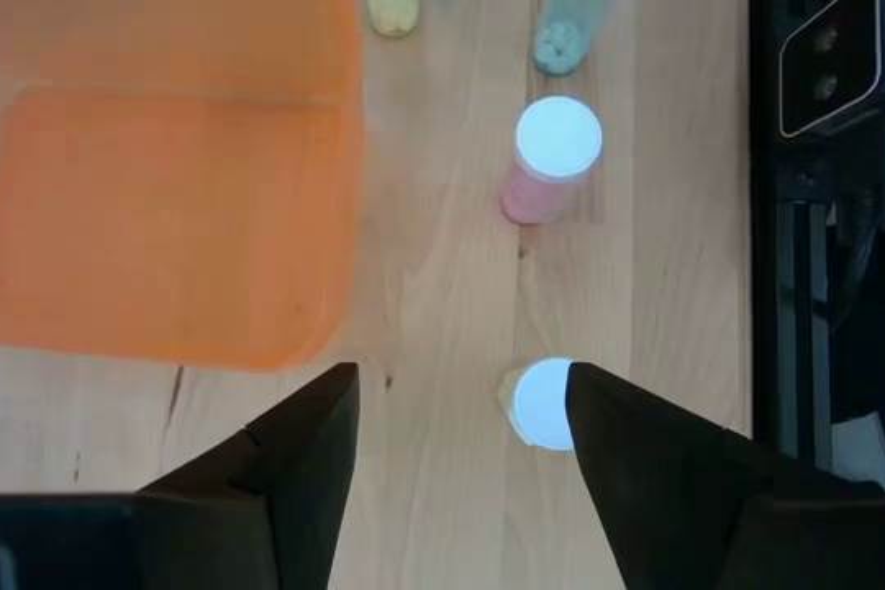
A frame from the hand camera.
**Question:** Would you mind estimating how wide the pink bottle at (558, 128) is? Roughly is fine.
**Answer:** Approximately 2 centimetres.

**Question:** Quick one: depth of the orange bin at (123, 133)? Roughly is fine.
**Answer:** Approximately 24 centimetres.

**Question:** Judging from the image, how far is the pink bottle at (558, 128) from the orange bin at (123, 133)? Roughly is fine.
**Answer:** Approximately 19 centimetres.

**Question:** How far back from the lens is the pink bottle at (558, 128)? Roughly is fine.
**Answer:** Approximately 16 centimetres.

